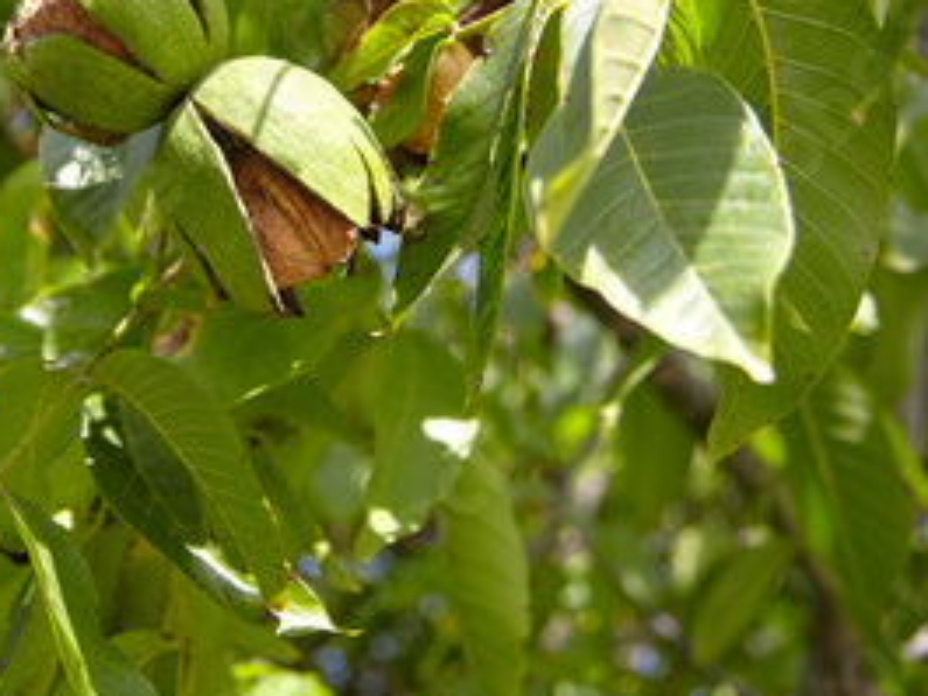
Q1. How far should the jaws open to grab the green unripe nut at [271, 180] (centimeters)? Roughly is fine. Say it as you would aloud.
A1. Four centimetres

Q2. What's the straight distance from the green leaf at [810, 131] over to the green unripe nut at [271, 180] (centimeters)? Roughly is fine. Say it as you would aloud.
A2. Ten centimetres

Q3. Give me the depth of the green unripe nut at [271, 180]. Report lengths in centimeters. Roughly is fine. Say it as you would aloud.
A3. Forty centimetres

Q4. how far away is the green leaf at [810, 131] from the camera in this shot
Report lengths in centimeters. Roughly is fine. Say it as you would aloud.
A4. Thirty-nine centimetres

